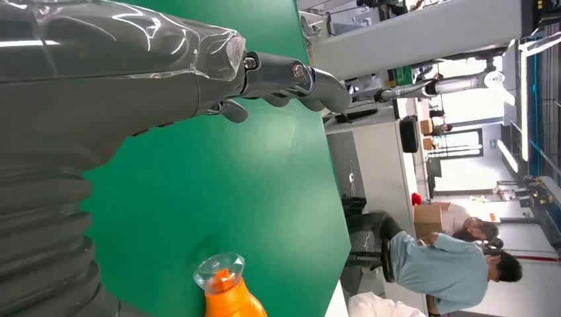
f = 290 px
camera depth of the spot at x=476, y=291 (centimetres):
151
